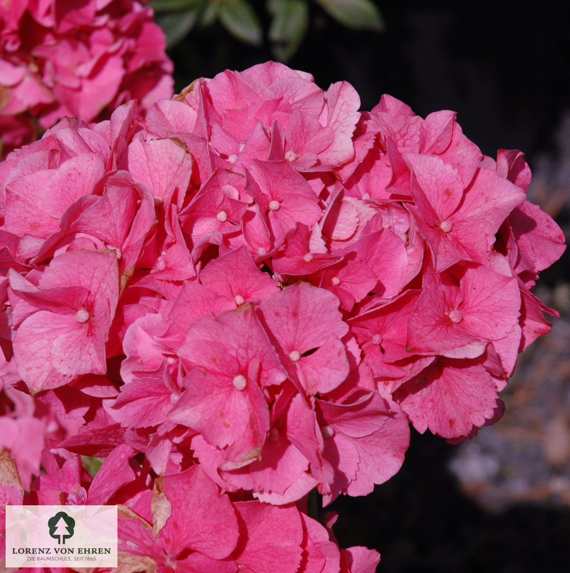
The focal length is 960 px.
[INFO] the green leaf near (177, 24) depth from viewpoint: 48.8 cm
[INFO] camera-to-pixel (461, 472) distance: 55.5 cm
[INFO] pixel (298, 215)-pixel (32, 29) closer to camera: pixel (298, 215)
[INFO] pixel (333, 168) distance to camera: 28.4 cm
